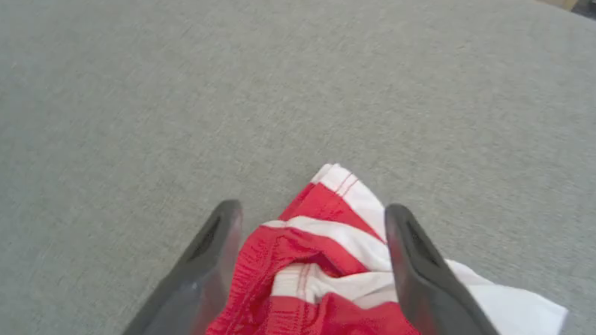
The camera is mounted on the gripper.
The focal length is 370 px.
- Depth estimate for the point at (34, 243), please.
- Roughly 238 mm from the viewpoint.
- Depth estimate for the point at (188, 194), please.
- Roughly 241 mm from the viewpoint.
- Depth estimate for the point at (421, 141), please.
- Roughly 247 mm from the viewpoint.
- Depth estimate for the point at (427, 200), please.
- Roughly 230 mm from the viewpoint.
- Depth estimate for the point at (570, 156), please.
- Roughly 238 mm from the viewpoint.
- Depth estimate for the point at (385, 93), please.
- Roughly 265 mm from the viewpoint.
